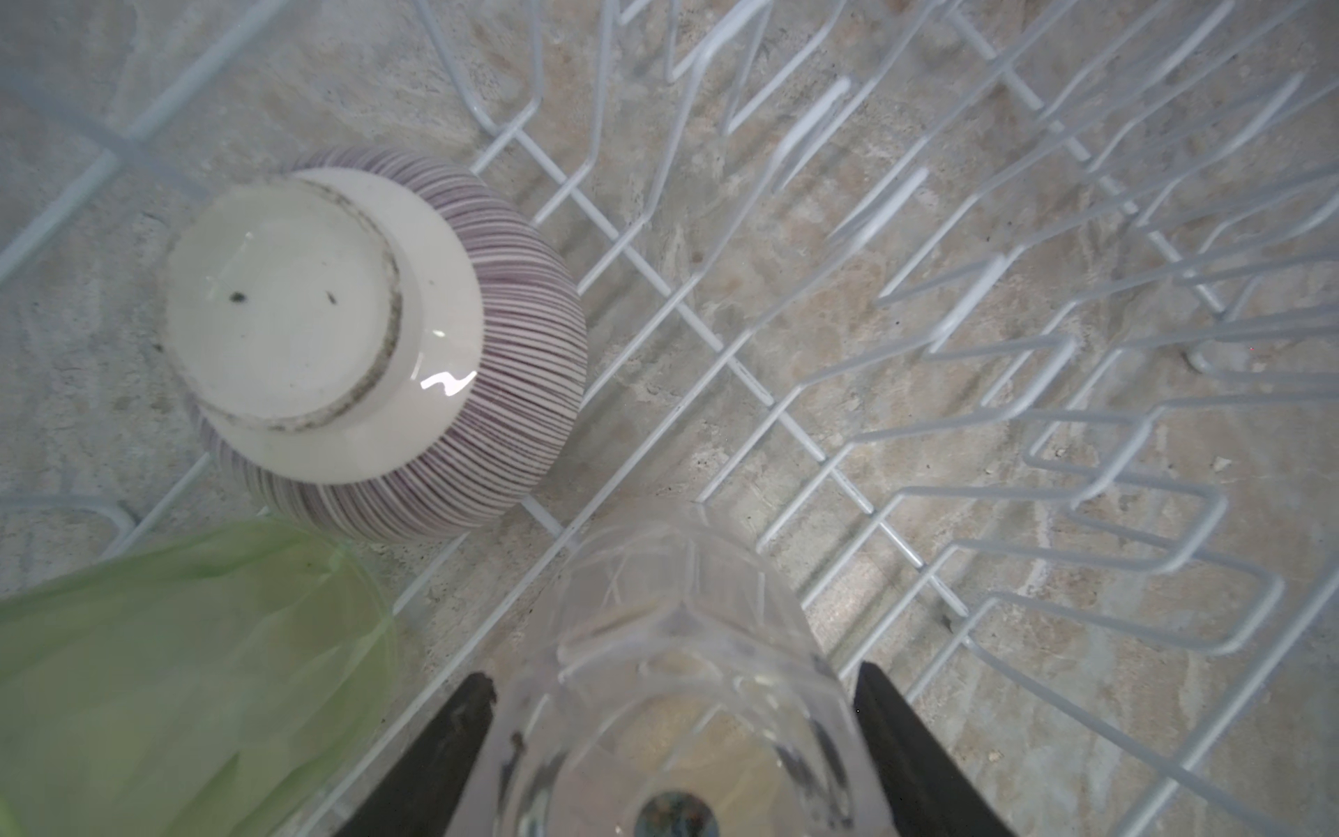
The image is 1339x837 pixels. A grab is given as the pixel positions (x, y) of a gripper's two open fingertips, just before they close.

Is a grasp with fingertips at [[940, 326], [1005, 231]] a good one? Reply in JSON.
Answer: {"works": false, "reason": "finger_hits_object"}

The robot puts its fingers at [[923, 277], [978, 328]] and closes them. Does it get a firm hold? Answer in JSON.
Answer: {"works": true}

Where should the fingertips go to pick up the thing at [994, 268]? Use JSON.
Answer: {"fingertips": [[921, 281], [970, 335]]}

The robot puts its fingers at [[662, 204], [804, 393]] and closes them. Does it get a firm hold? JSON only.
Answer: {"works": false, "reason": "blocked"}

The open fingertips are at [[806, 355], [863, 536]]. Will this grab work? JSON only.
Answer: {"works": true}

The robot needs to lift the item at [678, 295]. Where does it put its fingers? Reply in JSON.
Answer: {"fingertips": [[743, 439], [836, 332]]}

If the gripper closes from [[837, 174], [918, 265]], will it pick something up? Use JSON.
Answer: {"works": true}

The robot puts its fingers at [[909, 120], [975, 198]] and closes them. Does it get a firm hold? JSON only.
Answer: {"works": false, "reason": "misses"}

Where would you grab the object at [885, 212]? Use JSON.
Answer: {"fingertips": [[853, 192], [899, 249]]}

